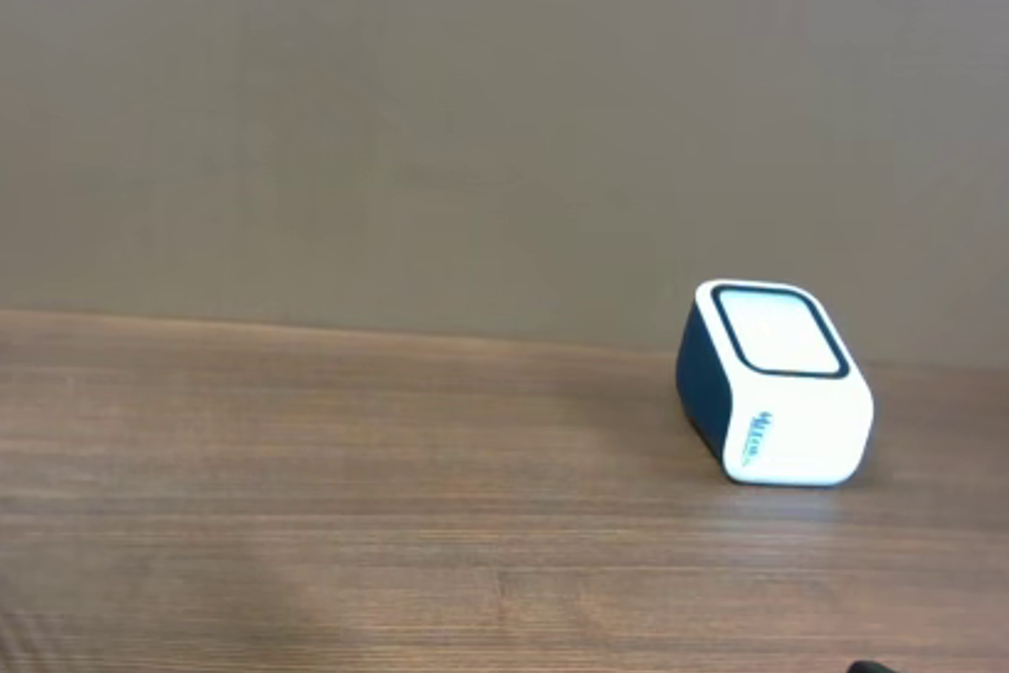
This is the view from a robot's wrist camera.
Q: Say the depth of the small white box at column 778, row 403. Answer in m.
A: 0.460
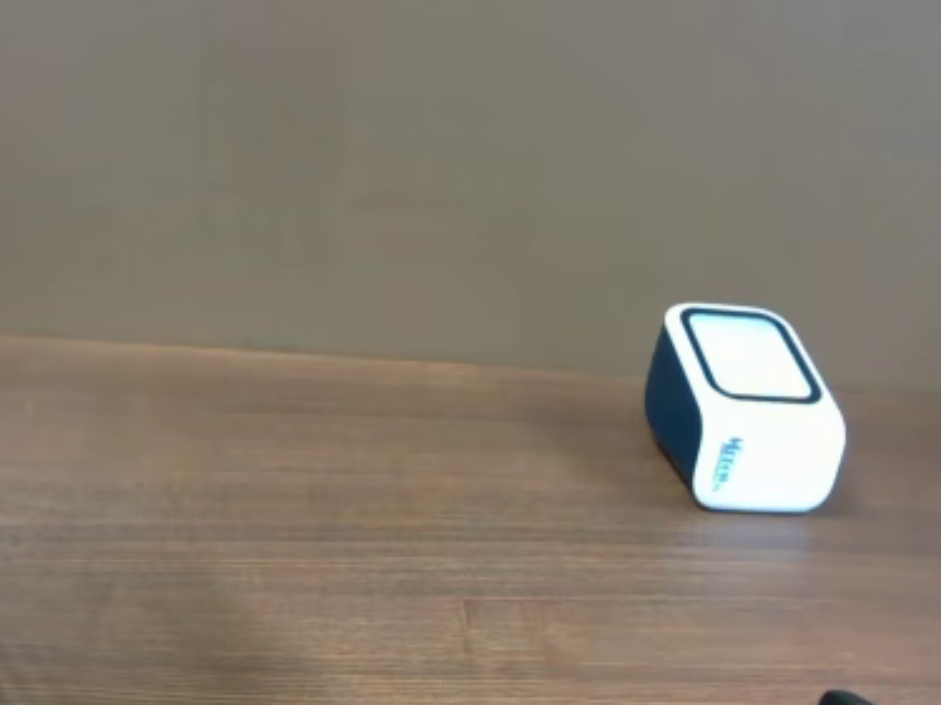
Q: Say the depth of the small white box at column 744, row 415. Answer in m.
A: 0.462
